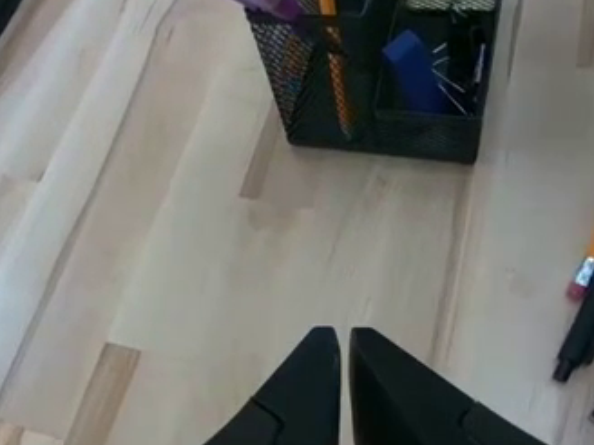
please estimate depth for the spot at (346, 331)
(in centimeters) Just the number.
28.1
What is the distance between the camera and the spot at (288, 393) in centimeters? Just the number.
7.6
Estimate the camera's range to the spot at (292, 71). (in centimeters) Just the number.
29.0
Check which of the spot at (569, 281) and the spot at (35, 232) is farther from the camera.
spot at (35, 232)
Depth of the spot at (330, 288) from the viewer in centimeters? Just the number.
29.3
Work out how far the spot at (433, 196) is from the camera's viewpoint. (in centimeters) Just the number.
30.6
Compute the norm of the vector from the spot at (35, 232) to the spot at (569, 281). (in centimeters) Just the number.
29.0
